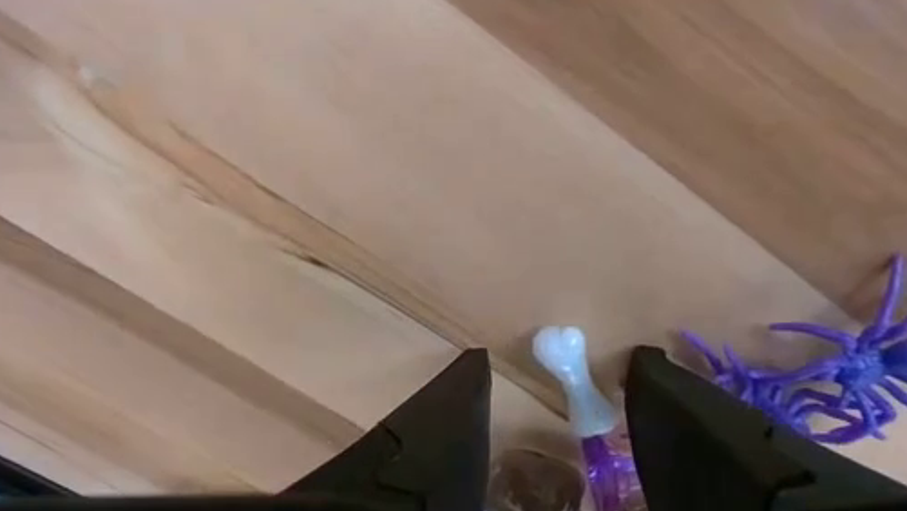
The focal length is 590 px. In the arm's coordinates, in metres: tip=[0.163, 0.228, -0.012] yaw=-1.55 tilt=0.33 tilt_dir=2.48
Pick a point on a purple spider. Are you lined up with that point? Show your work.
Purple spider: at (862, 363)
Going straight down, the gripper lands at: (569, 370)
Offset right in the picture ≈ 0.047 m
Offset up in the picture ≈ 0.013 m
Picture right, in the arm's axes = (cos(yaw), sin(yaw)) = (cos(-1.55), sin(-1.55)) = (0.021, -1.000)
Picture up, in the arm's axes = (-sin(yaw), cos(yaw)) = (1.000, 0.021)
Move = offset right × picture right + offset up × picture up = 0.047 × (0.021, -1.000) + 0.013 × (1.000, 0.021) = (0.014, -0.047) m
New position = tip + move = (0.163, 0.228) + (0.014, -0.047) = (0.177, 0.181) m
Distance to move = √(0.014² + (-0.047)²) = 0.049 m
Lined up (within 0.02 m)? 0.049 ≥ 0.02, so no
